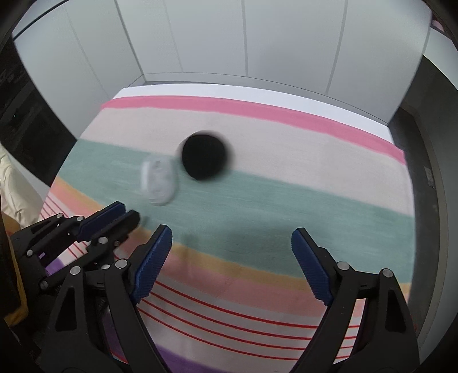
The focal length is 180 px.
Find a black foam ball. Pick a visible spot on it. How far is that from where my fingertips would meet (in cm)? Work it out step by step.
Where the fingertips would meet: pixel (231, 229), depth ≈ 12.9 cm
Black foam ball: pixel (204, 153), depth ≈ 17.3 cm
Ahead = object depth - fingertip depth = 17.3 - 12.9 = 4.4 cm
Right of the fingertips ≈ -2.6 cm
Down from the fingertips ≈ -6.3 cm
Distance = sqrt(ahead^2 + right^2 + down^2) = sqrt(4.4^2 + (-2.6)^2 + (-6.3)^2) = 8.1 cm
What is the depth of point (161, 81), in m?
1.15
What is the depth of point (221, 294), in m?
0.12
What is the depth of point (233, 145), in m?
0.19
